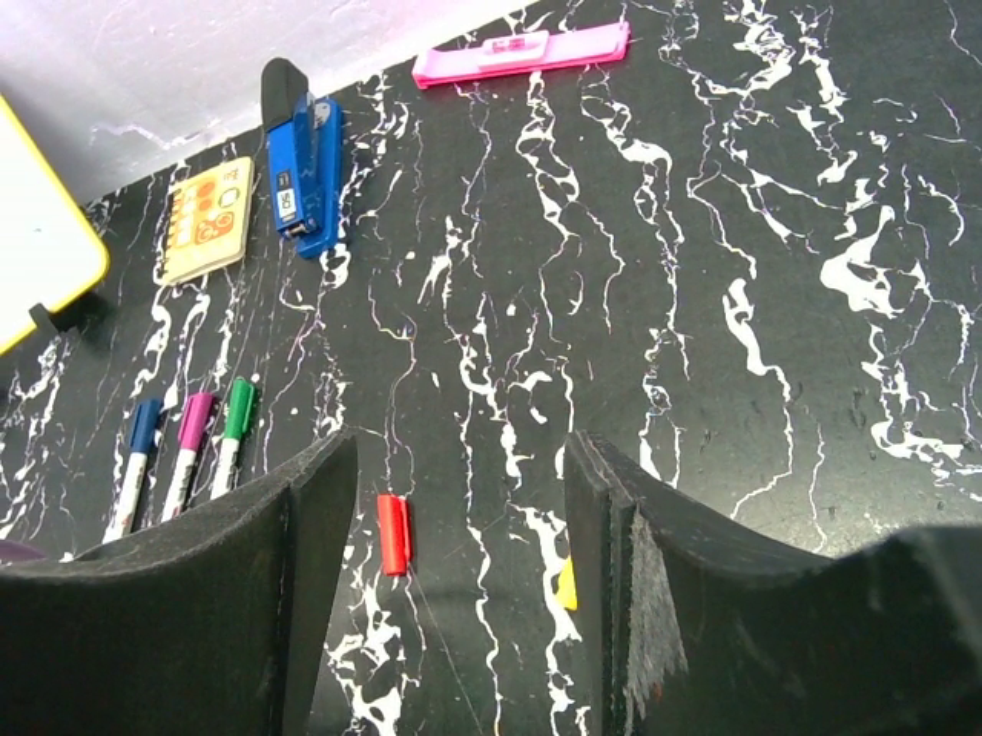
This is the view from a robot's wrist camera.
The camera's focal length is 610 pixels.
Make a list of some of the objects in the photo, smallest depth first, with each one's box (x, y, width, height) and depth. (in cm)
1. red cylindrical object: [377, 494, 34, 81]; 31.9 cm
2. green marker: [212, 377, 44, 121]; 39.6 cm
3. pink marker: [413, 21, 218, 68]; 40.6 cm
4. pink marker: [163, 393, 52, 128]; 40.9 cm
5. blue marker: [103, 399, 60, 144]; 42.7 cm
6. blue stapler: [261, 58, 81, 201]; 43.5 cm
7. yellow object: [163, 156, 90, 129]; 48.6 cm
8. yellow framed whiteboard: [0, 95, 109, 259]; 49.6 cm

